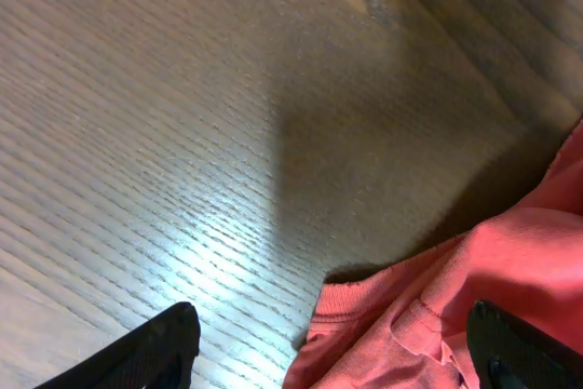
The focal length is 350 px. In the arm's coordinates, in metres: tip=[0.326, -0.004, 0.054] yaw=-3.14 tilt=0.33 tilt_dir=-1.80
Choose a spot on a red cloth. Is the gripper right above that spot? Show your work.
Red cloth: pixel (567, 259)
Spot straight below the gripper: (320, 249)
Error right in the picture ≈ 0.096 m
Error up in the picture ≈ 0.003 m
Picture right, in the arm's axes = (cos(yaw), sin(yaw)) = (cos(-3.14), sin(-3.14)) = (-1.000, -0.002)
Picture up, in the arm's axes = (-sin(yaw), cos(yaw)) = (0.002, -1.000)
Move = error right × picture right + error up × picture up = 0.096 × (-1.000, -0.002) + 0.003 × (0.002, -1.000) = (-0.096, -0.003) m
Goal = tip + move = (0.326, -0.004) + (-0.096, -0.003) = (0.230, -0.007) m
Length of the move = √((-0.096)² + (-0.003)²) = 0.096 m
Lined up (within 0.02 m)? 0.096 ≥ 0.02, so no
